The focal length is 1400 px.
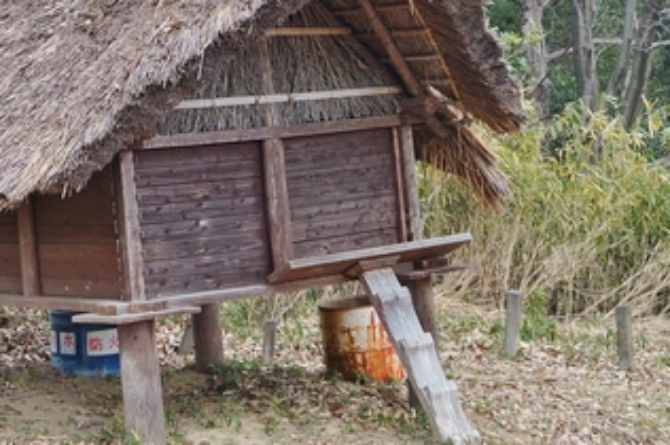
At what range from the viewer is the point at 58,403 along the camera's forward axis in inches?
407

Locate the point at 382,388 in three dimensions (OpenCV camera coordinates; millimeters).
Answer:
(365, 1300, 11152)

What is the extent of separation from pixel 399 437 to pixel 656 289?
6168 mm

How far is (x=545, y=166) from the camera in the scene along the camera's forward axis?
630 inches

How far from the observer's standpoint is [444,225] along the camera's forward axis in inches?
626

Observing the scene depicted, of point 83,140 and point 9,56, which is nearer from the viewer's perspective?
point 83,140

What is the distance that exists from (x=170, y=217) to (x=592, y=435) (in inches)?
152

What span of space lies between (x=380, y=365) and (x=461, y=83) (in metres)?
2.43

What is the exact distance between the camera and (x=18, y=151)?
887 cm

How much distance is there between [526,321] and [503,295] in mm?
626

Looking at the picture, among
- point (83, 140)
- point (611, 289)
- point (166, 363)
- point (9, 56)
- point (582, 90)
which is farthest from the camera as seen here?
point (582, 90)

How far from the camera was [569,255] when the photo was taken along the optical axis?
50.6ft

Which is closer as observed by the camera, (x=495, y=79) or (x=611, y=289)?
(x=495, y=79)

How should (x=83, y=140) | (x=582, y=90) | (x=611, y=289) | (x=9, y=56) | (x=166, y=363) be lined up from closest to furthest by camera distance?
1. (x=83, y=140)
2. (x=9, y=56)
3. (x=166, y=363)
4. (x=611, y=289)
5. (x=582, y=90)

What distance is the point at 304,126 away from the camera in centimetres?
992

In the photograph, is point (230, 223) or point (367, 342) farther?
point (367, 342)

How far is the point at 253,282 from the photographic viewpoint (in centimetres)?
964

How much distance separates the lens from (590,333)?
47.9ft

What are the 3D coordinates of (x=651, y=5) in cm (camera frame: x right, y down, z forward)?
(439, -303, 2002)

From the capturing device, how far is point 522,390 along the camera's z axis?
1207cm

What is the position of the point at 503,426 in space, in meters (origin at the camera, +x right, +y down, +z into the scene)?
(1.23, 1.51, 10.62)

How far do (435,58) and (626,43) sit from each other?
11.4 metres

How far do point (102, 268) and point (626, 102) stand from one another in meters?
12.8
